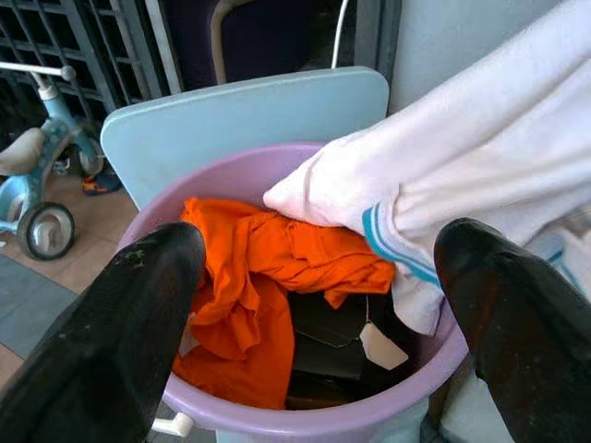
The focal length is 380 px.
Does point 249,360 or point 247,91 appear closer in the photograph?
point 249,360

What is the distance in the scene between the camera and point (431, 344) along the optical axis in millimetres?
329

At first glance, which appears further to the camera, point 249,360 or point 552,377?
point 249,360

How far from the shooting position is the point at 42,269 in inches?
42.36

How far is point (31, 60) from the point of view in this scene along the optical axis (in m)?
1.296

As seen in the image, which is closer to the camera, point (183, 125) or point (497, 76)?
point (497, 76)

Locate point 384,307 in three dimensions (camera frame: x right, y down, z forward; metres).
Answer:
(0.092, 0.092, 0.394)

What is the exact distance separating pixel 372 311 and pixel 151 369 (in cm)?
34.2

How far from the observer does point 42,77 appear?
115.0 centimetres

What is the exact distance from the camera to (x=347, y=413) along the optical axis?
223mm

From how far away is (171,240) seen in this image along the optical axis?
3.32 inches

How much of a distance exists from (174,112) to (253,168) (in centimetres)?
11.5

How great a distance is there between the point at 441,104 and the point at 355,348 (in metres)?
0.237

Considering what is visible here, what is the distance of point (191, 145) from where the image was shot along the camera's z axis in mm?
472

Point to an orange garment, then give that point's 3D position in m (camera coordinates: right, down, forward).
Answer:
(250, 287), at (-0.046, 0.067, 0.374)

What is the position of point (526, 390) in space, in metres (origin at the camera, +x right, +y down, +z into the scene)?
(0.042, 0.031, 0.068)

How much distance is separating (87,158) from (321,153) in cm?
120.3

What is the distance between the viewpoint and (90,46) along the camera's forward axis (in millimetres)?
1107
